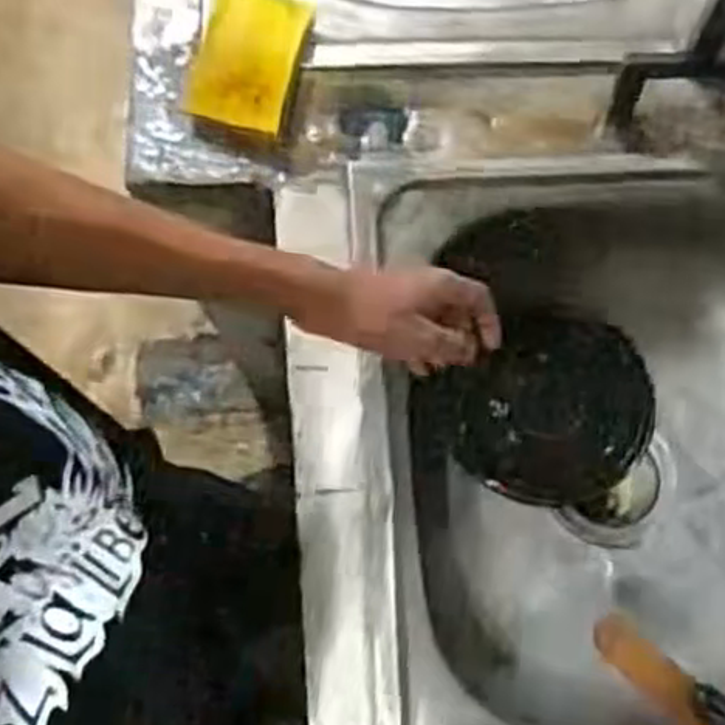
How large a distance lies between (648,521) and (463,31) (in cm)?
40.8

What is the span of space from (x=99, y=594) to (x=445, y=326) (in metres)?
0.293

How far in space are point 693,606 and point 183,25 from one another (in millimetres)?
601

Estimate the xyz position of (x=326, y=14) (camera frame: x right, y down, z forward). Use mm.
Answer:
(-28, -275, 830)

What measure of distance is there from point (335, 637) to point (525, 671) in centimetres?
16.9

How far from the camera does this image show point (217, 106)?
767 millimetres

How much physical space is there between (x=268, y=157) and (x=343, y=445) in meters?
0.239

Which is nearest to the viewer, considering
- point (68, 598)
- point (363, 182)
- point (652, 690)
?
point (68, 598)

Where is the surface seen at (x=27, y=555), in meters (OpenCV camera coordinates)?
(-0.133, 0.077, 0.417)

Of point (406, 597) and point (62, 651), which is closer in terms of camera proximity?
point (62, 651)

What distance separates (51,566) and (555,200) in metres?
0.482

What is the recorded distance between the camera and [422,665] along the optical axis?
687 millimetres

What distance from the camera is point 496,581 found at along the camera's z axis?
0.794m

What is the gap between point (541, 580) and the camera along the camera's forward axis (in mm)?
795

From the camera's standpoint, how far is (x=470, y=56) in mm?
806

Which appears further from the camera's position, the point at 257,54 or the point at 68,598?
the point at 257,54

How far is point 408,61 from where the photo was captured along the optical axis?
81.0cm

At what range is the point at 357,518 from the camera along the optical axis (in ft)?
2.320

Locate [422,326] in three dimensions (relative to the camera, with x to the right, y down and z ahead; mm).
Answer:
(37, -22, 637)

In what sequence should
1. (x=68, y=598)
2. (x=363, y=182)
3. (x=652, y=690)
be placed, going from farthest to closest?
(x=363, y=182) > (x=652, y=690) > (x=68, y=598)

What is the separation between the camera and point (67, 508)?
42.4cm

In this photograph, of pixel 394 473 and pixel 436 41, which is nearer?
pixel 394 473

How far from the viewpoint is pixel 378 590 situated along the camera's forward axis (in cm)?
68.9
